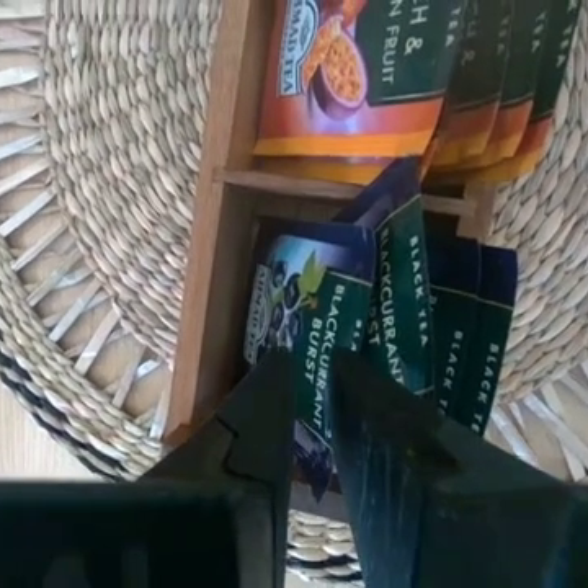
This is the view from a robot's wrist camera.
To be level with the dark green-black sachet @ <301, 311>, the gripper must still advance 1.4 in.
